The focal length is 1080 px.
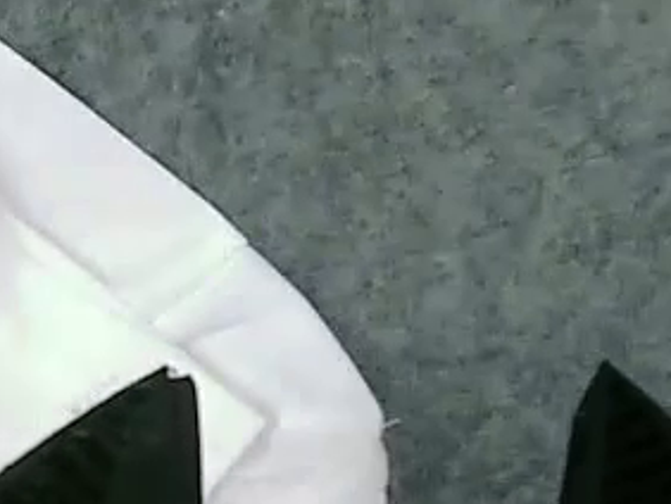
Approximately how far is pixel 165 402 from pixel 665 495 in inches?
2.20

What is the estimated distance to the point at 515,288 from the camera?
0.229 metres

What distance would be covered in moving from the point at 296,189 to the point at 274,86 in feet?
0.068

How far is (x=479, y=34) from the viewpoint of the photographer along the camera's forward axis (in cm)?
22.1

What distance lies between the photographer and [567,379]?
234mm

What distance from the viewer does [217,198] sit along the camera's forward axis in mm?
214

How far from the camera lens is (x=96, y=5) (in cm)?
20.4

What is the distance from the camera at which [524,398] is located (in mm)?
233

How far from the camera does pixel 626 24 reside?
0.746 ft

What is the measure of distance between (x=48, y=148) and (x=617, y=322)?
12.4 centimetres

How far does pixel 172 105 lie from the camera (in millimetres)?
210

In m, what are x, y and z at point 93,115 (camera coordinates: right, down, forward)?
(-0.047, -0.026, 0.206)

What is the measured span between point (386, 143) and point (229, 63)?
3.6 cm

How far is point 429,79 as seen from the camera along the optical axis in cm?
22.0

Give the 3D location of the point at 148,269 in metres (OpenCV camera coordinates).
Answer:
(-0.037, 0.004, 0.212)

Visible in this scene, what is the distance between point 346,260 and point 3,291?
0.225 feet

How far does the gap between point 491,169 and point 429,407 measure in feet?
0.169

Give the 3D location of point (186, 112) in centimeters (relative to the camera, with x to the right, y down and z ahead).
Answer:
(-2.9, -2.7, 21.0)
